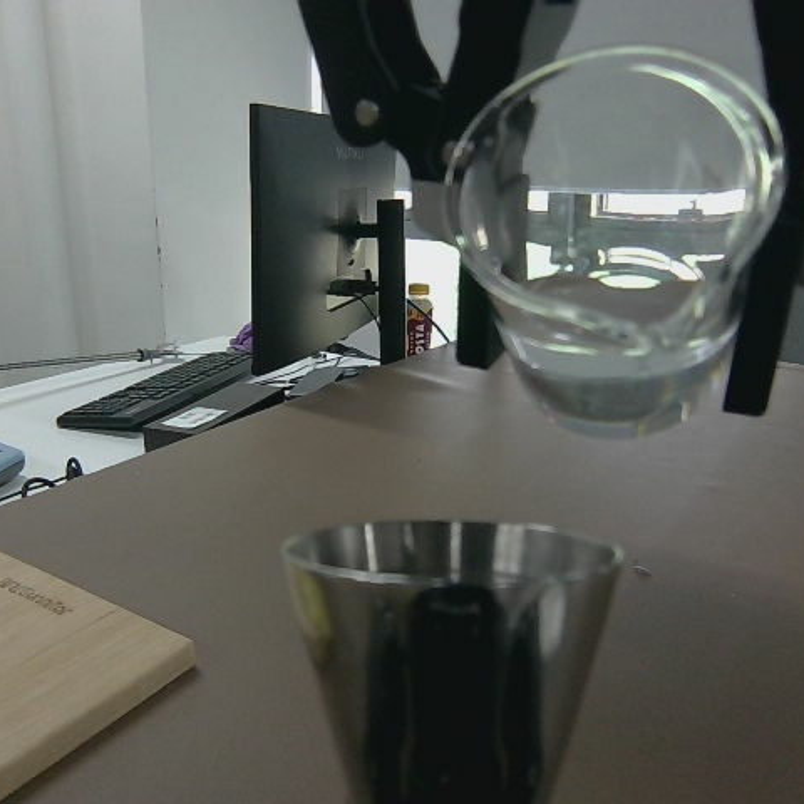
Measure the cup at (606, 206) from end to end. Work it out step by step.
Physical span ≈ 5.6 cm
Edge pixels: (541, 401), (659, 49)
Span in pixels = √((659 - 541)² + (401 - 49)²) = 371 px
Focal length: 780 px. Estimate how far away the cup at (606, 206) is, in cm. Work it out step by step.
Distance = focal length × physical span / span in pixels = 780 × 5.6 / 371 = 11.8 cm
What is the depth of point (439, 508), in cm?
66.2
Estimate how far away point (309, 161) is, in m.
1.002
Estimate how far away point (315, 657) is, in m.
0.110
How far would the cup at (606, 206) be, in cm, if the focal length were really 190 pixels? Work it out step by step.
Distance = focal length × physical span / span in pixels = 190 × 5.6 / 371 = 2.9 cm
